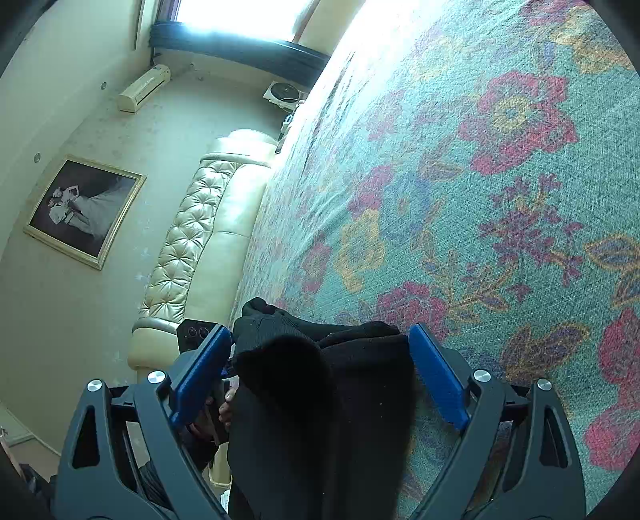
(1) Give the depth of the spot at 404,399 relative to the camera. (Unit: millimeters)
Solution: About 113 mm
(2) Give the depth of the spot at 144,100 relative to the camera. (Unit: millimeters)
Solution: About 1838 mm
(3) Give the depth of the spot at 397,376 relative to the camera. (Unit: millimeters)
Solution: About 120 mm
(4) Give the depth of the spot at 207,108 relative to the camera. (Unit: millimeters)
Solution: About 2161 mm
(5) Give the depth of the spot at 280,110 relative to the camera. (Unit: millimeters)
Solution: About 2485 mm
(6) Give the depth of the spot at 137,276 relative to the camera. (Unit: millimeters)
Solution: About 1391 mm
